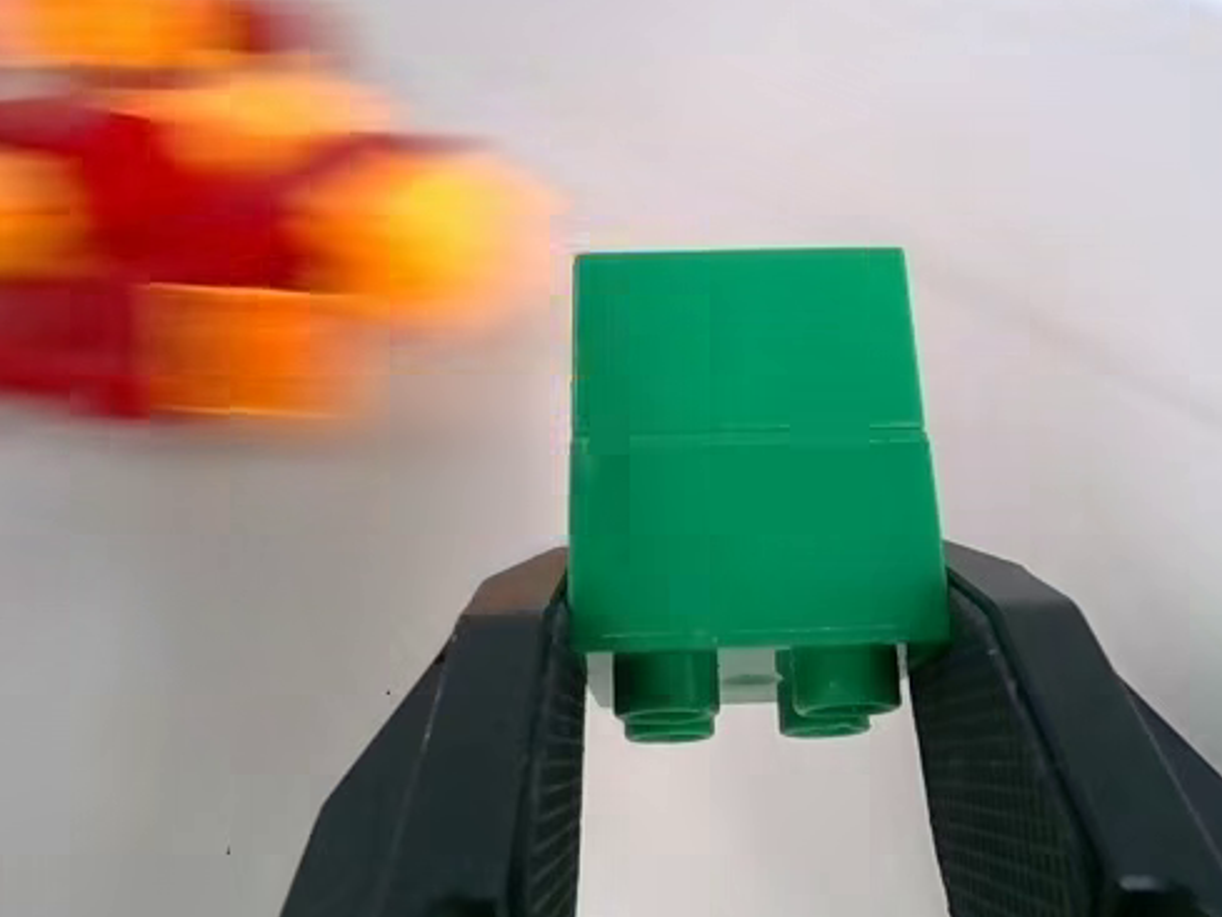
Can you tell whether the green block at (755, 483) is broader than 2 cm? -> yes
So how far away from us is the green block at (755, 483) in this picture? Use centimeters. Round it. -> 9 cm.
